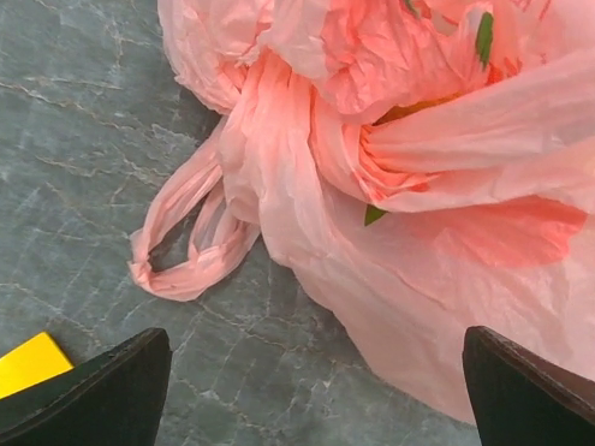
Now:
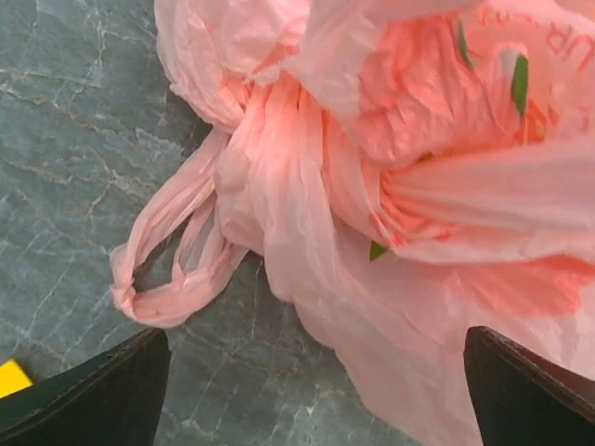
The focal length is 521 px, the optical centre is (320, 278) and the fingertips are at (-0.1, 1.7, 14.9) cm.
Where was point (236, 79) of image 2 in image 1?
[230, 64]
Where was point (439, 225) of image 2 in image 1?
[416, 177]
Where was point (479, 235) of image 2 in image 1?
[452, 181]
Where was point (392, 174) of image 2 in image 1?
[370, 134]
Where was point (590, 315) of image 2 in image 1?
[579, 262]
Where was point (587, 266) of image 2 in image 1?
[568, 211]
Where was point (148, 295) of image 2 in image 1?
[165, 272]
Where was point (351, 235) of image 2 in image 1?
[345, 202]
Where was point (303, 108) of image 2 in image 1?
[292, 84]
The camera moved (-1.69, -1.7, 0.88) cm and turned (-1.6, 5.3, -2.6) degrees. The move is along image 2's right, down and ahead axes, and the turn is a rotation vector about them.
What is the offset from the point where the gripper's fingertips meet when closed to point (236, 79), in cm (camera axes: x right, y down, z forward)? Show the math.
Same point in image 1: (230, 64)
Lens distortion: small
Corrected for the turn = (230, 64) rotated by (1.6, -5.3, 2.6) degrees = (189, 37)
Parallax in x = 189 - 236 = -47 px
Pixels from centre = 189 - 320 = -131 px
Depth = (focal length * move right - pixels from centre * move ahead) / parallax = (521 * (-1.69) - (-131) * 0.88) / (-47) = (-880.49 - (-115.28)) / (-47) = -765.21 / (-47) = 16.3 cm
Right of the camera = (x - centre x) * depth / focal length = (236 - 320) * 16.3 / 521 = -2.6 cm
Down from the camera = (y - centre y) * depth / focal length = (79 - 278) * 16.3 / 521 = -6.2 cm
Offset = (right, down, depth) - fingertips = (-2.6, -6.2, 16.3) - (-0.1, 1.7, 14.9) = (-2.5, -7.9, 1.4) cm
Between the fingers? no
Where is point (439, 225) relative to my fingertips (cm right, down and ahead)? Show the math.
Same point in image 1: (416, 177)
Lens distortion: small
Corrected for the turn = (416, 177) rotated by (1.6, -5.3, 2.6) degrees = (372, 167)
Parallax in x = 372 - 439 = -67 px
Pixels from centre = 372 - 320 = 52 px
Depth = (focal length * move right - pixels from centre * move ahead) / parallax = (521 * (-1.69) - 52 * 0.88) / (-67) = (-880.49 - 45.76) / (-67) = -926.25 / (-67) = 13.8 cm
Right of the camera = (x - centre x) * depth / focal length = (439 - 320) * 13.8 / 521 = 3.2 cm
Down from the camera = (y - centre y) * depth / focal length = (225 - 278) * 13.8 / 521 = -1.4 cm
Offset = (right, down, depth) - fingertips = (3.2, -1.4, 13.8) - (-0.1, 1.7, 14.9) = (3.3, -3.1, -1.1) cm
Between the fingers? no
